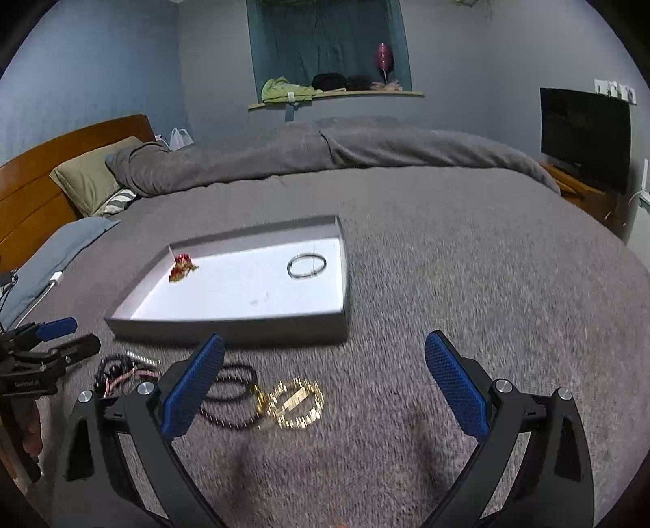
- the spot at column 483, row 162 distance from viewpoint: 24.4 in
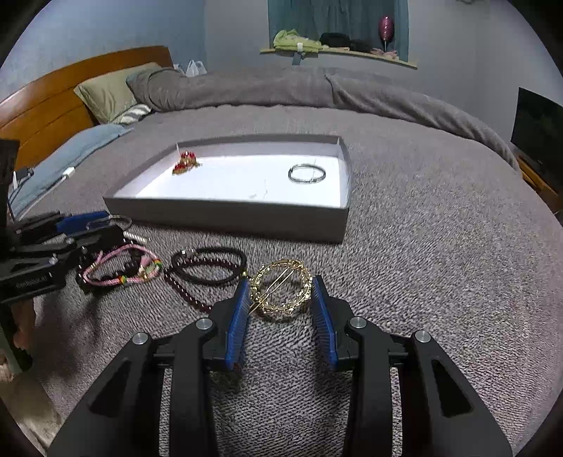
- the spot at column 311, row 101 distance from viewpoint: 25.4 in
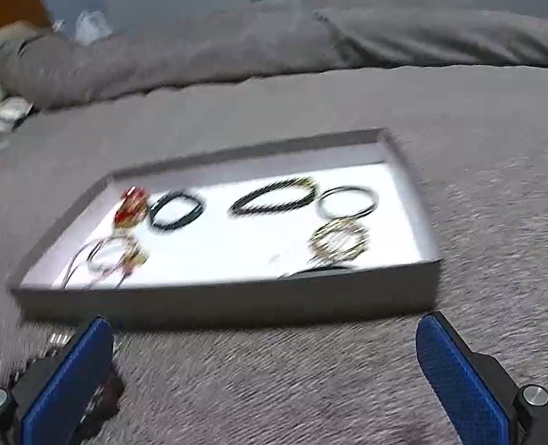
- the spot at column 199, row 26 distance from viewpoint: 43.6 in
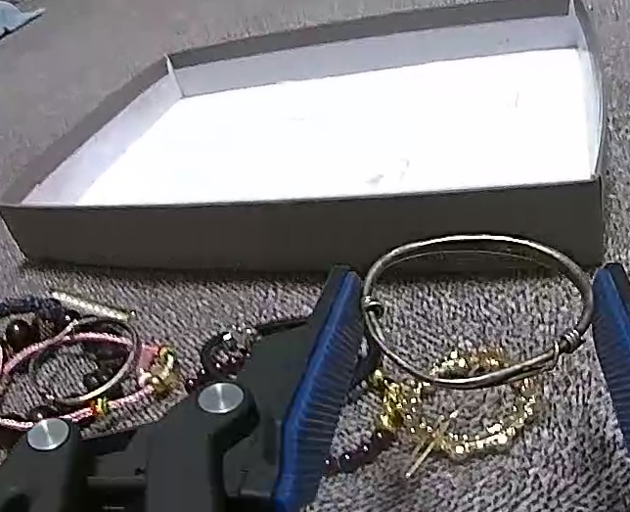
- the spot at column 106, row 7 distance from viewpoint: 29.7 in
